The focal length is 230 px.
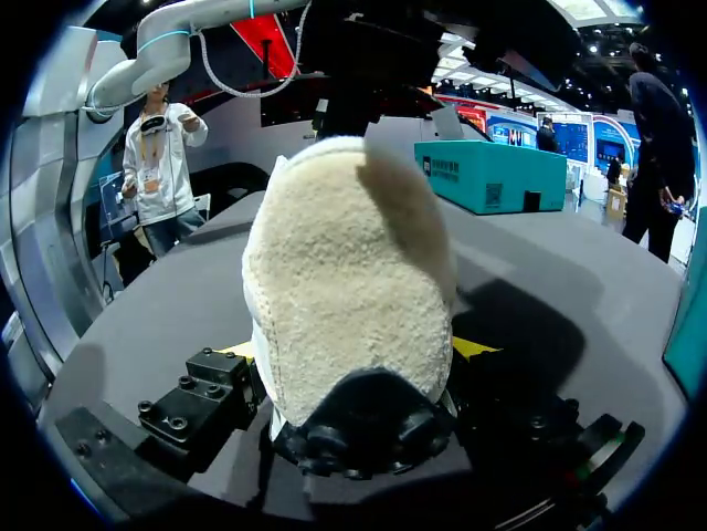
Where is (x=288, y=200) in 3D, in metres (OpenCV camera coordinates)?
(-0.020, -0.015, 0.063)

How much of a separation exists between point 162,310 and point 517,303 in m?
0.359

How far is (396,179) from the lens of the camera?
67 millimetres

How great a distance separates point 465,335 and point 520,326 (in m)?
0.049

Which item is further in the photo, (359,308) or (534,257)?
(534,257)

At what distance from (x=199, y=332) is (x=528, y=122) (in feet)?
21.047

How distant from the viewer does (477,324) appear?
156mm

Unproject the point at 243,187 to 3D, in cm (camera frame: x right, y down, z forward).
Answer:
(-129.7, -75.5, 233.6)

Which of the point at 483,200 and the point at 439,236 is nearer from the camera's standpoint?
the point at 439,236

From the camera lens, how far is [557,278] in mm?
189

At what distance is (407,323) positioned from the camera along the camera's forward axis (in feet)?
0.208

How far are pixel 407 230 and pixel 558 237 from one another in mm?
383

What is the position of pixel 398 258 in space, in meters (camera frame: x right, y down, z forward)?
(0.011, 0.001, 0.066)

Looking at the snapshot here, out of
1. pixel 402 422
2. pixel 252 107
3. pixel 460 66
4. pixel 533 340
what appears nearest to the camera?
pixel 402 422

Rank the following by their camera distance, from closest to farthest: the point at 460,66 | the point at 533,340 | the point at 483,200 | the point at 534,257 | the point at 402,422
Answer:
the point at 402,422 → the point at 533,340 → the point at 534,257 → the point at 483,200 → the point at 460,66

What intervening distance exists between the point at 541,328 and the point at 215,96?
3356 millimetres

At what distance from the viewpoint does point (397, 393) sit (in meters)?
0.056

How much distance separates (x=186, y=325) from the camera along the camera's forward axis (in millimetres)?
170

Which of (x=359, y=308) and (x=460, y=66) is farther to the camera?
(x=460, y=66)

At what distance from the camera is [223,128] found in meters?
2.107

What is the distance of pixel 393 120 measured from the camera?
2.338 metres

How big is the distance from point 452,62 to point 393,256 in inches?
229.07

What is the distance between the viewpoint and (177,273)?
0.268m
